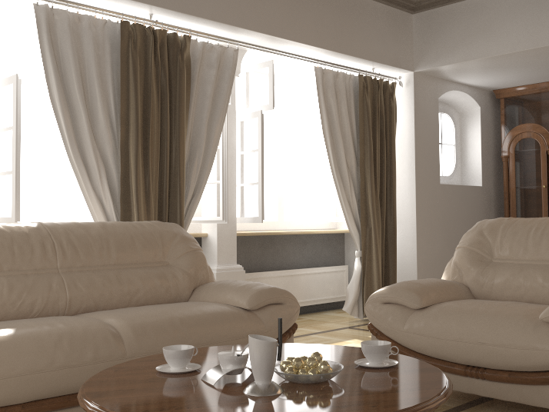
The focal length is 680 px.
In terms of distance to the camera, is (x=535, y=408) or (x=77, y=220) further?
(x=77, y=220)

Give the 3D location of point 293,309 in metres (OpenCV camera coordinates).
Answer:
(0.10, 0.54, 3.56)

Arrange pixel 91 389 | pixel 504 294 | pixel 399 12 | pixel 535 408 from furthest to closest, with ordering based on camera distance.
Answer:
1. pixel 399 12
2. pixel 504 294
3. pixel 535 408
4. pixel 91 389

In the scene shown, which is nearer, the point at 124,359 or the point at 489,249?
the point at 124,359

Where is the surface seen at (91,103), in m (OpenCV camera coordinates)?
(-1.16, -0.65, 4.37)

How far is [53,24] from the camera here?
13.8 feet

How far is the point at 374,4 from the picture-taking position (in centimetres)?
603

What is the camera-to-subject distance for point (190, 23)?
15.9ft

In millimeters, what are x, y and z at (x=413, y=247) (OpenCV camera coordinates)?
(1311, 388, 6398)

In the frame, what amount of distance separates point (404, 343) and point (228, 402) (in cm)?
168

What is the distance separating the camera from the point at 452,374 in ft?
10.5

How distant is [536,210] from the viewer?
6999mm

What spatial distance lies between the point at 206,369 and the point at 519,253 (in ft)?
6.59

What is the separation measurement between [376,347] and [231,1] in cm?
332

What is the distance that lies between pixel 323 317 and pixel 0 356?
13.4 feet

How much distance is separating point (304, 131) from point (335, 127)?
966 millimetres

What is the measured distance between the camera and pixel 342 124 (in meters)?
6.00

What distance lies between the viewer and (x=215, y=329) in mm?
3216

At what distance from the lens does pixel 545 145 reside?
22.7 feet

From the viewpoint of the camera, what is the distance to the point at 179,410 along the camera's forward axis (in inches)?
71.7

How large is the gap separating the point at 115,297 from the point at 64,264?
0.30m

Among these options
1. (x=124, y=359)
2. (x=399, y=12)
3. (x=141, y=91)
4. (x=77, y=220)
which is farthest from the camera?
(x=399, y=12)
